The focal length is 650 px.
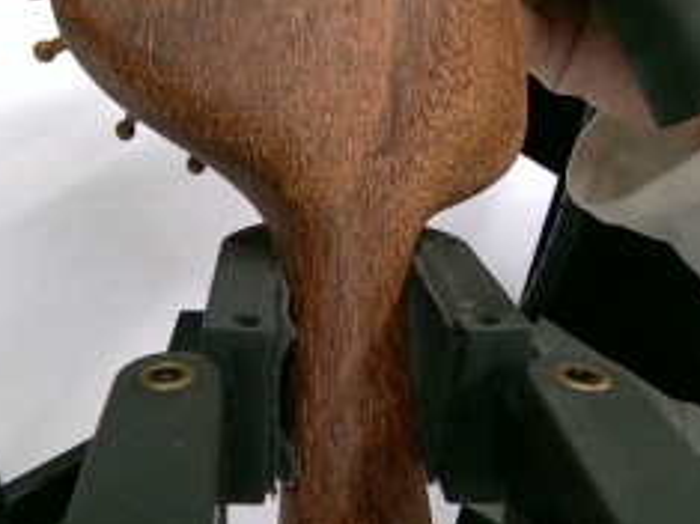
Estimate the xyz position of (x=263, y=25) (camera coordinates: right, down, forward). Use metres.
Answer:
(-0.013, -0.035, 0.095)

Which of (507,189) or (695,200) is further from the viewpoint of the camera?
(507,189)

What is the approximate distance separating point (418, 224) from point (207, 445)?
0.168ft

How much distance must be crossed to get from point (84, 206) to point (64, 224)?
1.4 centimetres

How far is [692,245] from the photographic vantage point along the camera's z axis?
0.842 feet

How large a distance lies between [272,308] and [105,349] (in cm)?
14.9

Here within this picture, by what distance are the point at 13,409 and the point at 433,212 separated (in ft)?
0.484

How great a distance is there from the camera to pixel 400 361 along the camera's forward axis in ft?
0.306

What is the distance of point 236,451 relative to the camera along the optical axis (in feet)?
0.262

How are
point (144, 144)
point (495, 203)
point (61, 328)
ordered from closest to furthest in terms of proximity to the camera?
point (61, 328) → point (144, 144) → point (495, 203)

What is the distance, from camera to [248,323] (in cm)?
8.1

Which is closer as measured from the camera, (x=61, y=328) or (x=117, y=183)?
(x=61, y=328)

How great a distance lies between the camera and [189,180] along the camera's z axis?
0.296 metres

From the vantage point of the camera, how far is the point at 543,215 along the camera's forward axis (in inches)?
16.30

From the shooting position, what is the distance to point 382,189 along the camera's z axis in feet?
0.321

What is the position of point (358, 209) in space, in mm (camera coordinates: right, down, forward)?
(1, -8, 97)

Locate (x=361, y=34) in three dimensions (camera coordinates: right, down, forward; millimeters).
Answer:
(2, -34, 98)

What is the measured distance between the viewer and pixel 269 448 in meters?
0.082

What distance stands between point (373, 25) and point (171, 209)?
0.644 feet

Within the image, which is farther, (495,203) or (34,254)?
(495,203)

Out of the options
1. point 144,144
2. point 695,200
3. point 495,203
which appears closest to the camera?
point 695,200

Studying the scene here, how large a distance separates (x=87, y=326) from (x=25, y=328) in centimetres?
2.0

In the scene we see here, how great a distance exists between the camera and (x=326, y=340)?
0.092 metres
